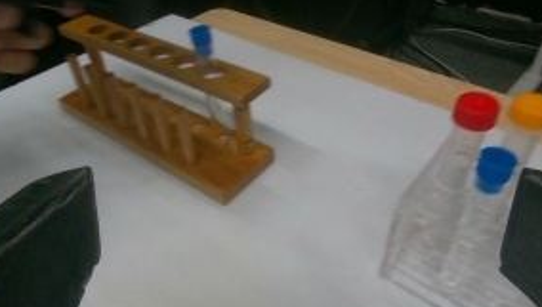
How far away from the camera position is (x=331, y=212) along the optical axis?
32.6 cm

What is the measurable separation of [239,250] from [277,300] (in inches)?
1.91

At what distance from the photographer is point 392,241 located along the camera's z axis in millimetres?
251

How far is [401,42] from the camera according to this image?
5.876 ft

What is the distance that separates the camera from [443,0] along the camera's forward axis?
2.118m

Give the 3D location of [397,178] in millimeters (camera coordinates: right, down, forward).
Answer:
(106, 21, 351)

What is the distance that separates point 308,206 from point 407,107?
6.70 inches

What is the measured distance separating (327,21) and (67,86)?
1.290 metres

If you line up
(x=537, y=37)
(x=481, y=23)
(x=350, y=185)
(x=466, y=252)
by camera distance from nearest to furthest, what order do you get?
(x=466, y=252), (x=350, y=185), (x=537, y=37), (x=481, y=23)

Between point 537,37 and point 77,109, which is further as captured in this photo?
point 537,37

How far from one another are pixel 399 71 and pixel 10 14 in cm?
41.9

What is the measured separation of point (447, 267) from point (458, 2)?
214.6cm

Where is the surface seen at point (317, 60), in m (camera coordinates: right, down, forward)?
(0.061, -0.123, 0.550)

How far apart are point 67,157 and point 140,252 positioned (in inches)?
5.81

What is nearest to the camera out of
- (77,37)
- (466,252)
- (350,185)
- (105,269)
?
(466,252)

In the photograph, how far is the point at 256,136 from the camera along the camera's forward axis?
1.314ft

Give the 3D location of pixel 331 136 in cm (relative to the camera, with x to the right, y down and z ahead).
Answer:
(5.7, -1.6, 39.6)

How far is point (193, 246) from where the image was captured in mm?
304

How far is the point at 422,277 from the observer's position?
27.6cm

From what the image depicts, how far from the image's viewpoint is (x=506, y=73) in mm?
1626

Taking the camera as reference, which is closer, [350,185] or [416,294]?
[416,294]

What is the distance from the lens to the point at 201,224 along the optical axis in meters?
0.321

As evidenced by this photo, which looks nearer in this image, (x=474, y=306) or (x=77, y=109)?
(x=474, y=306)
